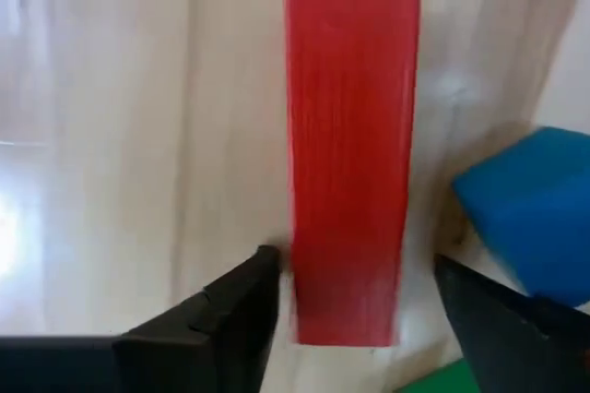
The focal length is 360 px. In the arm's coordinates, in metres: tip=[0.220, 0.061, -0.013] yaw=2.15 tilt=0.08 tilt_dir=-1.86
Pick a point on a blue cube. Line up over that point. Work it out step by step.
Blue cube: at (567, 213)
Spot straight below the gripper: (356, 261)
Error right in the image ≈ 0.042 m
Error up in the image ≈ 0.026 m
Image right, in the arm's axes = (cos(yaw), sin(yaw)) = (cos(2.15), sin(2.15)) = (-0.547, 0.837)
Image up, in the arm's axes = (-sin(yaw), cos(yaw)) = (-0.837, -0.547)
Move = error right × image right + error up × image up = 0.042 × (-0.547, 0.837) + 0.026 × (-0.837, -0.547) = (-0.045, 0.021) m
Goal = tip + move = (0.220, 0.061) + (-0.045, 0.021) = (0.175, 0.082) m
Length of the move = √((-0.045)² + 0.021²) = 0.050 m
Lined up before moving (within 0.02 m)? 0.050 ≥ 0.02, so no
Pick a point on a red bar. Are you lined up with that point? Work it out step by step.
Red bar: at (347, 164)
Spot straight below the gripper: (356, 261)
Error right in the image ≈ -0.003 m
Error up in the image ≈ 0.033 m
Image right, in the arm's axes = (cos(yaw), sin(yaw)) = (cos(2.15), sin(2.15)) = (-0.547, 0.837)
Image up, in the arm's axes = (-sin(yaw), cos(yaw)) = (-0.837, -0.547)
Move = error right × image right + error up × image up = -0.003 × (-0.547, 0.837) + 0.033 × (-0.837, -0.547) = (-0.026, -0.021) m
Goal = tip + move = (0.220, 0.061) + (-0.026, -0.021) = (0.194, 0.040) m
Length of the move = √((-0.026)² + (-0.021)²) = 0.033 m
Lined up (within 0.02 m)? 0.033 ≥ 0.02, so no
